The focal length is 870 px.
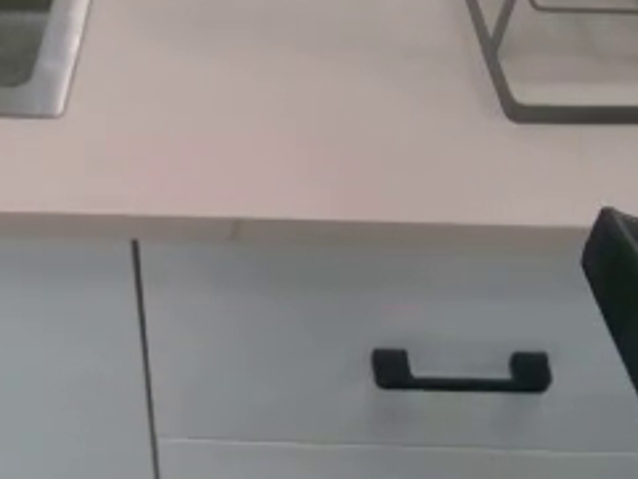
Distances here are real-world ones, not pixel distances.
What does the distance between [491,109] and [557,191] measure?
0.212ft

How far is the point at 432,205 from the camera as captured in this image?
1.388 ft

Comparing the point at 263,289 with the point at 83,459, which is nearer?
the point at 263,289

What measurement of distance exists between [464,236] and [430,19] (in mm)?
169

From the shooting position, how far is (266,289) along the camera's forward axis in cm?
46.4

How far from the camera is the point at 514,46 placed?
1.699ft

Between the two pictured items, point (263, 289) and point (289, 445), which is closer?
point (263, 289)

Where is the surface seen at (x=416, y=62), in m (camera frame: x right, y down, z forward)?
(0.052, -0.099, 0.500)

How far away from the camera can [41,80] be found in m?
0.452

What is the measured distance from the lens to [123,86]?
18.05 inches

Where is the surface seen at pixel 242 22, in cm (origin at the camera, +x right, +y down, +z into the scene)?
(-4.7, -12.6, 50.9)

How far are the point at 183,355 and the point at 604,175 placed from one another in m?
0.253

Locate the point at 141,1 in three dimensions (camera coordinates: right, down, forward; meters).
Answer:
(-0.108, -0.143, 0.514)

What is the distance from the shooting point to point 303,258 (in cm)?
44.2

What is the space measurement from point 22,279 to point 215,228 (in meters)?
0.117

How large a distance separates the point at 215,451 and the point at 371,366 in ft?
0.499

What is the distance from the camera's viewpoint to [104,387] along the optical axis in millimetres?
537

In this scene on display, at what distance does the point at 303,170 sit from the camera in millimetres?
428

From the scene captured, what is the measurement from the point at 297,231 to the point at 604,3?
27.4cm

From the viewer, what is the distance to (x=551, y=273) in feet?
1.535
